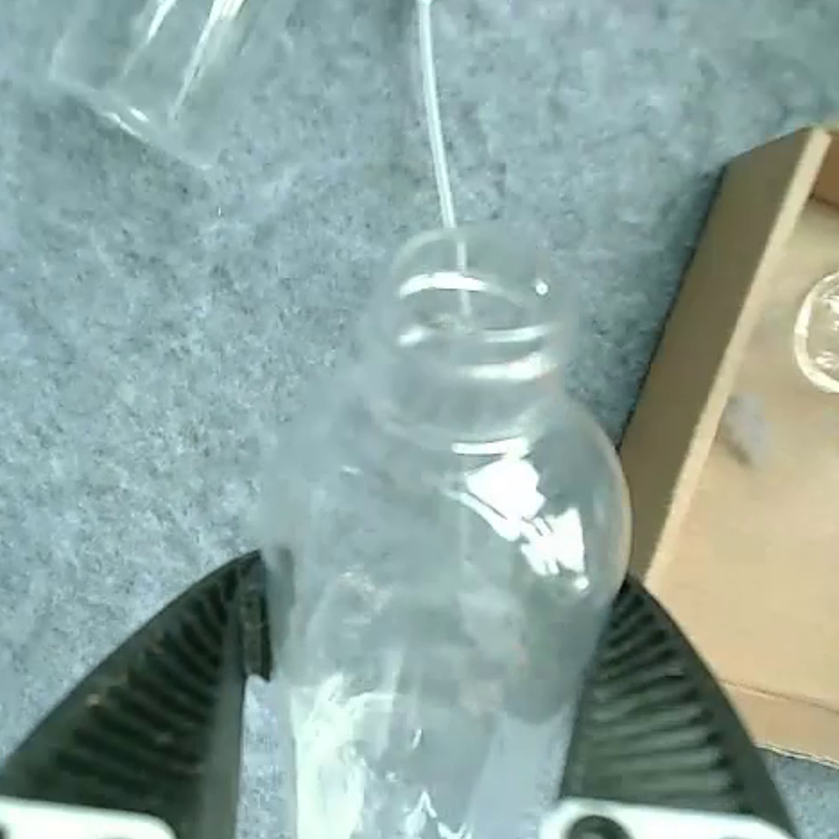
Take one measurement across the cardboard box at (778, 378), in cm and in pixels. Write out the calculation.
Actual size: about 16.3 cm
Opposite edges: (778, 140), (778, 748)
Size in the image = 748 - 140 = 608 px
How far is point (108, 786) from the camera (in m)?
0.081
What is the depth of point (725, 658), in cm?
25.3
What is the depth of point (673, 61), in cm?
22.7
